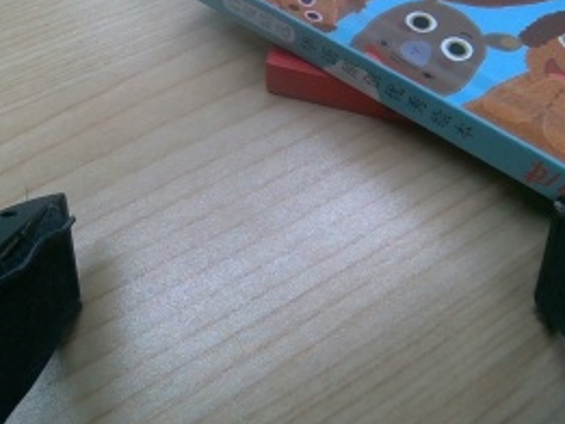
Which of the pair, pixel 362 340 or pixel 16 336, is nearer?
pixel 16 336

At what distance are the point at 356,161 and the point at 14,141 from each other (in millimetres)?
81

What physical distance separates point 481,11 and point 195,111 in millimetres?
67

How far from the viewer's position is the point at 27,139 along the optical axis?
108 mm

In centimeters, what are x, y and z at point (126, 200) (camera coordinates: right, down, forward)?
(-3.5, -0.3, 10.3)

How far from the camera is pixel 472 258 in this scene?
10.0 centimetres

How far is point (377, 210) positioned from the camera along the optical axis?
10.4cm

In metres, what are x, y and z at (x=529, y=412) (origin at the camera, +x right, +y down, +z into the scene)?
(0.045, 0.037, 0.089)

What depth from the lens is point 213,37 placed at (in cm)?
12.3

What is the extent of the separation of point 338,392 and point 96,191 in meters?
0.067

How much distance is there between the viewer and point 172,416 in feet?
0.281

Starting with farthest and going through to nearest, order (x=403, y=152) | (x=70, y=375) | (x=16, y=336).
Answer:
(x=403, y=152), (x=70, y=375), (x=16, y=336)

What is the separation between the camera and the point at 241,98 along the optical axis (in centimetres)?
11.5

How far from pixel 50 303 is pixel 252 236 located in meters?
0.042

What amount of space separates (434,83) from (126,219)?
0.069 meters

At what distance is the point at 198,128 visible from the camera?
0.365 ft

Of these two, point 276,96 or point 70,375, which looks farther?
point 276,96

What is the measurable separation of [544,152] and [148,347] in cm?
8.3

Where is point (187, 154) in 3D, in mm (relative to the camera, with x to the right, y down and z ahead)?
(-22, -13, 108)

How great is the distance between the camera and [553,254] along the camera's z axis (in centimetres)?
8.1

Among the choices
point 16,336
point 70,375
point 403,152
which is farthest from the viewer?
point 403,152

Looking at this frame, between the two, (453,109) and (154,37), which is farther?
(154,37)

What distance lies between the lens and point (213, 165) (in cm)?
10.7
